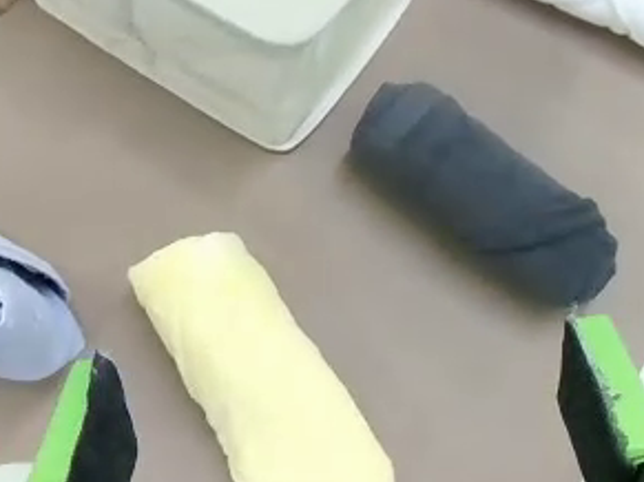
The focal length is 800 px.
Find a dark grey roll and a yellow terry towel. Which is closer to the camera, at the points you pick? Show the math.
Dark grey roll: pixel (532, 235), depth ≈ 51.7 cm
Yellow terry towel: pixel (310, 467), depth ≈ 44.1 cm
Depths: 44.1 < 51.7
Answer: yellow terry towel
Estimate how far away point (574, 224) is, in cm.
51.7
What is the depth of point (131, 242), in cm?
58.0
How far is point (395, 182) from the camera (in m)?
0.562
